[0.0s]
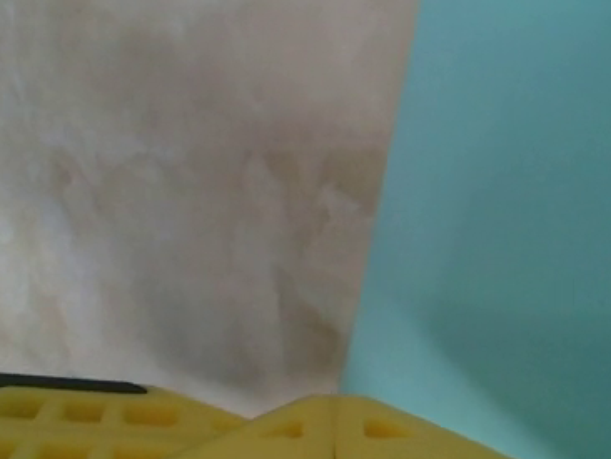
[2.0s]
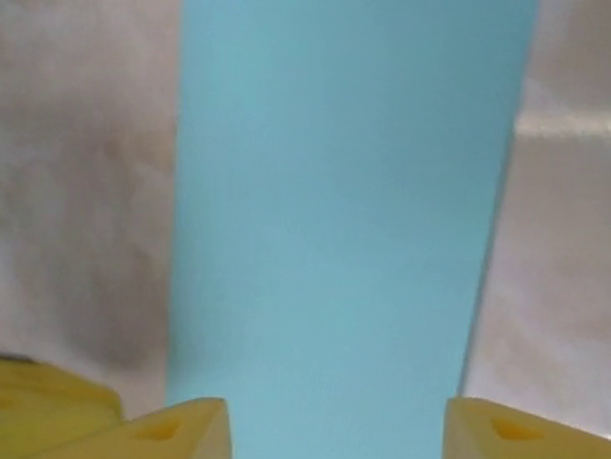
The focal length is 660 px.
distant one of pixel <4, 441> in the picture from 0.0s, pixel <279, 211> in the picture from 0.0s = pixel <279, 211> in the picture from 0.0s
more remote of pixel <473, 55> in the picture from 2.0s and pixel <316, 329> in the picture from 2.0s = pixel <316, 329> in the picture from 2.0s
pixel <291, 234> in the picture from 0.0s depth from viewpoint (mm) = 142
